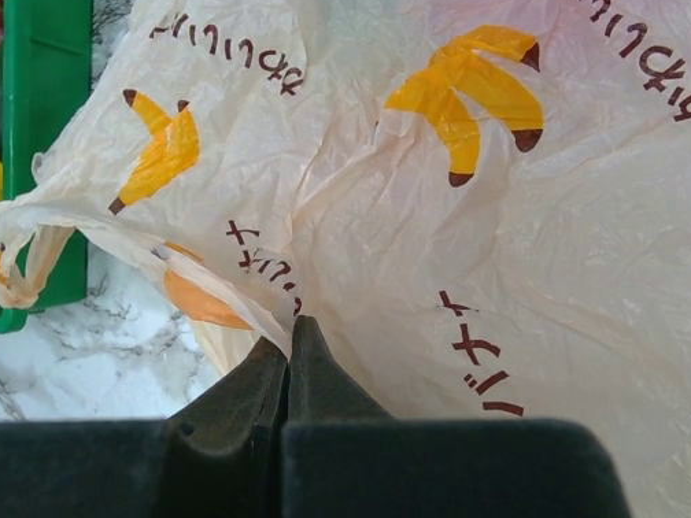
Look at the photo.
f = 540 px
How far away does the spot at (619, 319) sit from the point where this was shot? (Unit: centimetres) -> 17.6
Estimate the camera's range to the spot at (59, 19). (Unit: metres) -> 0.337
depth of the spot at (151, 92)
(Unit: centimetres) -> 18.5
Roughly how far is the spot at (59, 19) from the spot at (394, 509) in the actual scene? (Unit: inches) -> 15.7
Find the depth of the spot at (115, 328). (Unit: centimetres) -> 36.3
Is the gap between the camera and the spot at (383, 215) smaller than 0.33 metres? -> Yes
